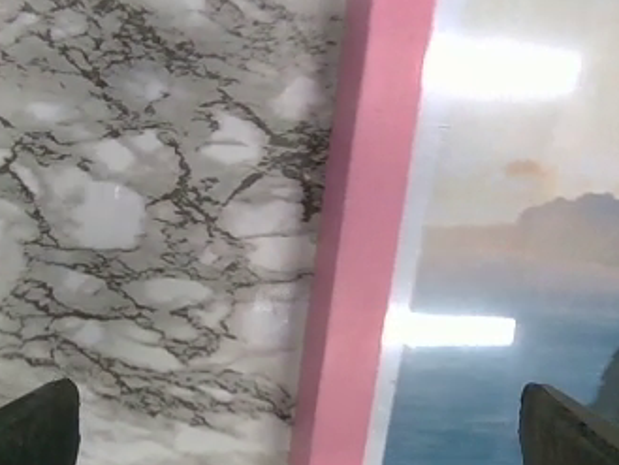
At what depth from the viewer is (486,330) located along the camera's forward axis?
26.2cm

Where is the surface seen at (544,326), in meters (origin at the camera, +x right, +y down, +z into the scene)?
(0.088, 0.035, 0.270)

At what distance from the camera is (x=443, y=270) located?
0.826ft

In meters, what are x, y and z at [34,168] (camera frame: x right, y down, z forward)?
(-0.079, -0.018, 0.217)

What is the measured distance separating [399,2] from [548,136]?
0.070 metres

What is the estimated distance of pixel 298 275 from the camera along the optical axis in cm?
24.9

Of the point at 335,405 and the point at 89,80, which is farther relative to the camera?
the point at 335,405

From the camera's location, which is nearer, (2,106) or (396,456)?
(2,106)

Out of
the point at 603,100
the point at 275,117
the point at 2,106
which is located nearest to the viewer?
the point at 2,106

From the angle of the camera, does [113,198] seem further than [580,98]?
No

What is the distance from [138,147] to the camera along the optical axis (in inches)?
8.81

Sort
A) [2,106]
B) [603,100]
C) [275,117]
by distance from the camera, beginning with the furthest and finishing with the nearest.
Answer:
[603,100], [275,117], [2,106]

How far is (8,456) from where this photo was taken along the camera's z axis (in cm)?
11.4

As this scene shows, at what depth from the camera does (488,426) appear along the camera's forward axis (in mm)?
274

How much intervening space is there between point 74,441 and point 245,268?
0.105m

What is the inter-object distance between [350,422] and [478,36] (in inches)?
5.31

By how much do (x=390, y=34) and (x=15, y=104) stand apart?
11.0cm

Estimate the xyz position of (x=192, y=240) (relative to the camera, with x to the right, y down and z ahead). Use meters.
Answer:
(-0.037, 0.003, 0.234)

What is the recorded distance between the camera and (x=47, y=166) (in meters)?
0.218

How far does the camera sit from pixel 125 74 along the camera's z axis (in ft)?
0.717

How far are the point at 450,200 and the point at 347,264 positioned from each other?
41 mm

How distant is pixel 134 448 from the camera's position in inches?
9.61
